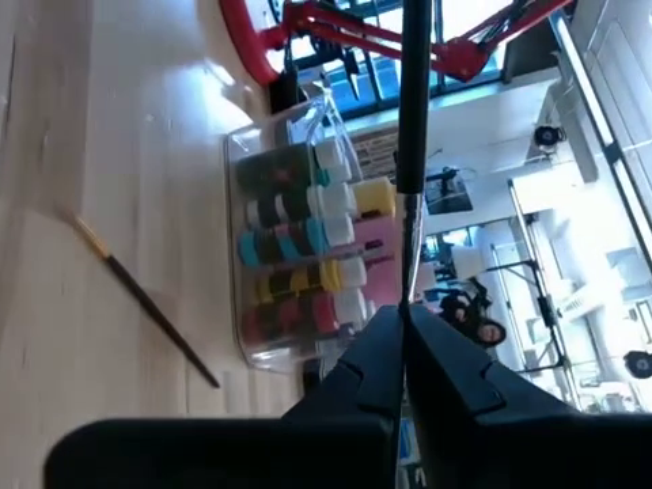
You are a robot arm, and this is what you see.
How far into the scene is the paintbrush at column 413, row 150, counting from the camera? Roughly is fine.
Roughly 9 centimetres.

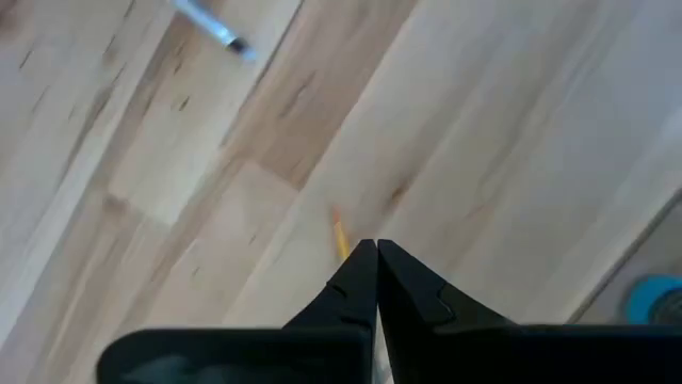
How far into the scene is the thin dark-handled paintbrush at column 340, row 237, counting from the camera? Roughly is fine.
Roughly 17 centimetres.

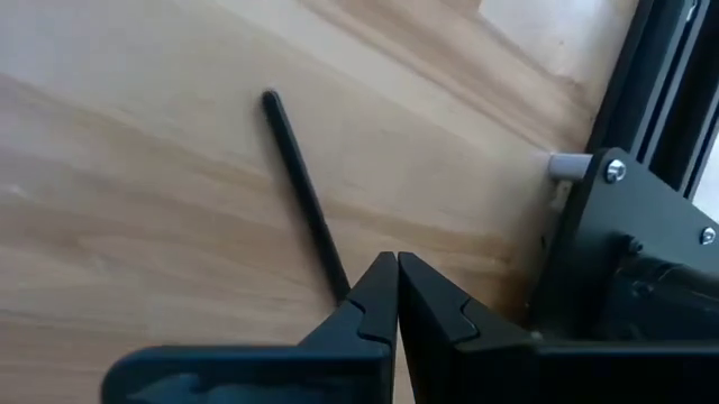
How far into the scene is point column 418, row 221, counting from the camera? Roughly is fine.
Roughly 14 centimetres.

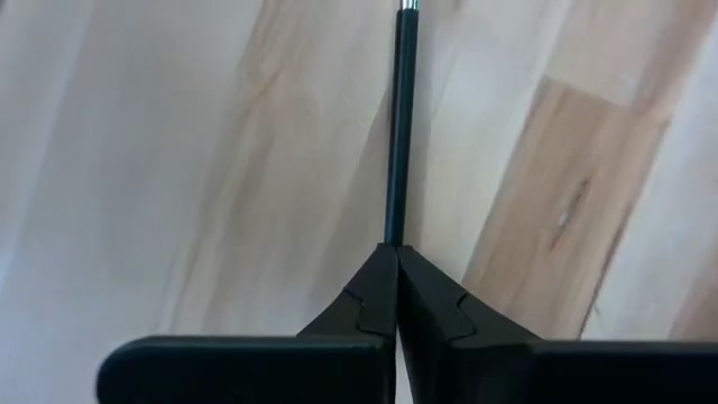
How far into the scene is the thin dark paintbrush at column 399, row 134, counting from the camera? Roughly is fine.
Roughly 11 centimetres.

